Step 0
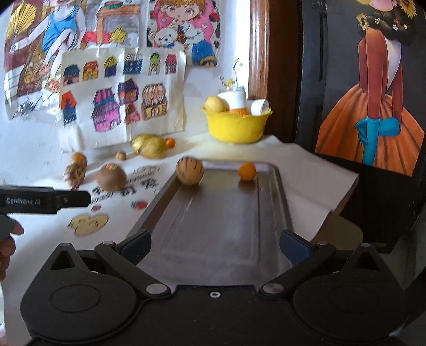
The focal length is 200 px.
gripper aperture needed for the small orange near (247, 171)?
3.6cm
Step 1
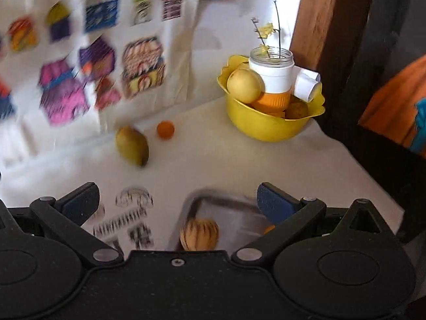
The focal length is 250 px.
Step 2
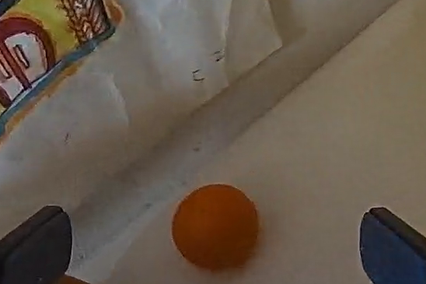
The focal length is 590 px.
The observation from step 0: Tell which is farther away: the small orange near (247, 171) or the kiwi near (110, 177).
The small orange
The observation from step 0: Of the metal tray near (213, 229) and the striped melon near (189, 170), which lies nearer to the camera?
The metal tray
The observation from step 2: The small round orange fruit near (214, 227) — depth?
21.3cm
